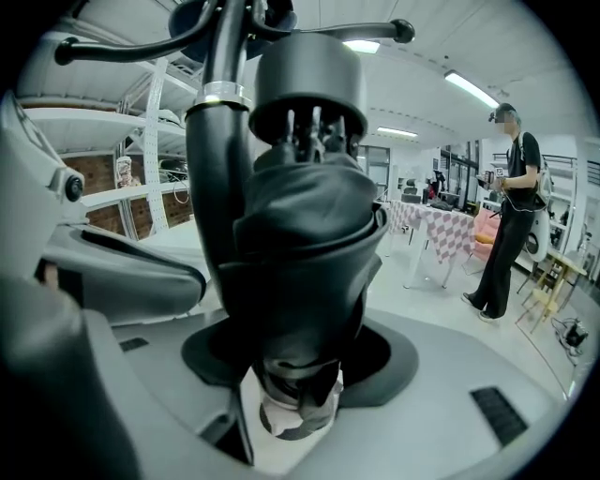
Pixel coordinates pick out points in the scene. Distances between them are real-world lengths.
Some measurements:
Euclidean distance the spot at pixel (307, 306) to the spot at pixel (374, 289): 4.9 feet
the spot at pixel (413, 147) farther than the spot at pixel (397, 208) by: 6.8 feet
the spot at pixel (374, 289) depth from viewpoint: 4.1 feet
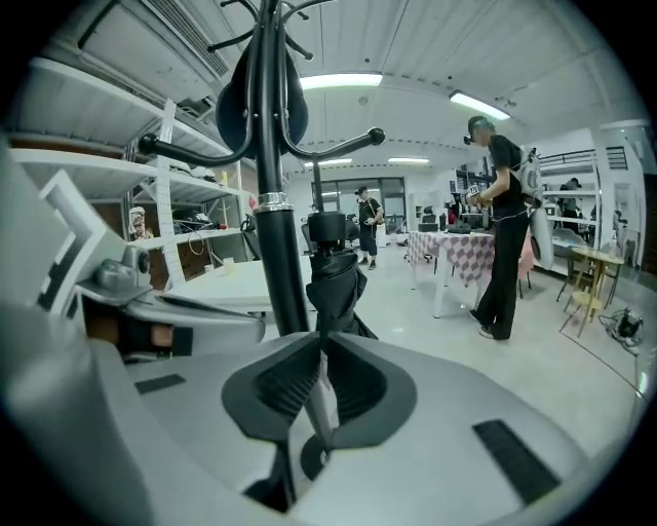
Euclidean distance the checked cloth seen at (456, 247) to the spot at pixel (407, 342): 2.9 feet
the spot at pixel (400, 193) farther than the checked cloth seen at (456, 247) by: 12.6 feet
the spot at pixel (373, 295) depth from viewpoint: 6.5 feet
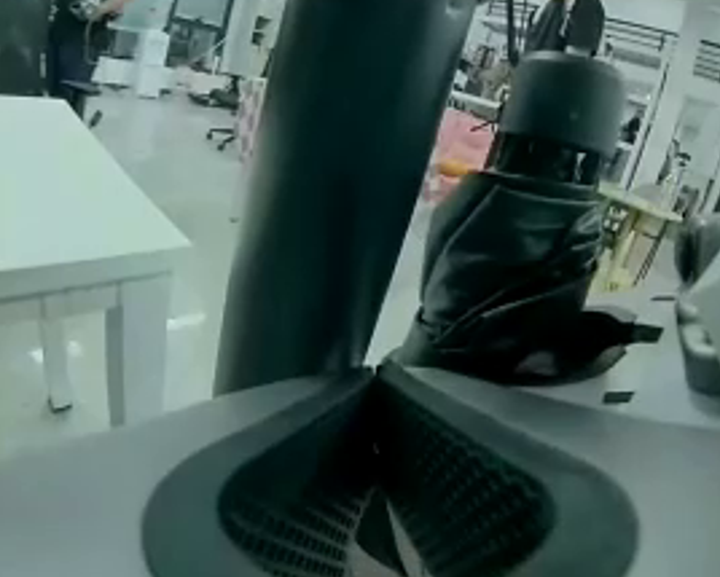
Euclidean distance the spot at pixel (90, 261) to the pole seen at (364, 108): 1.0 feet
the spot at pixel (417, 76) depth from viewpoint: 0.3 feet
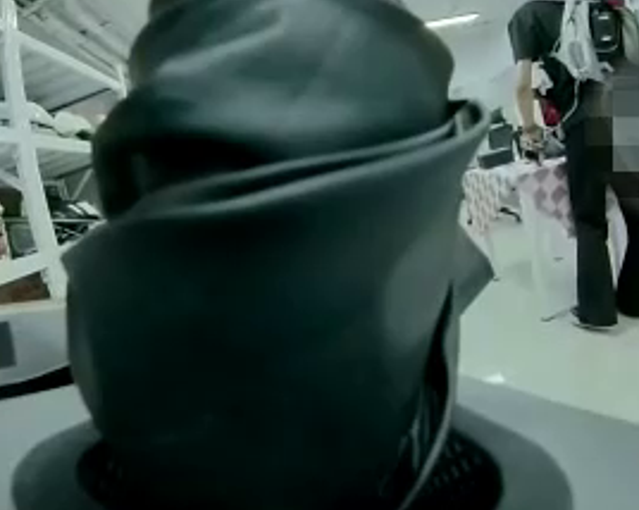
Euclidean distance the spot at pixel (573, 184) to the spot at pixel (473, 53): 14.8 feet
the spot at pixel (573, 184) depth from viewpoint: 4.6 feet
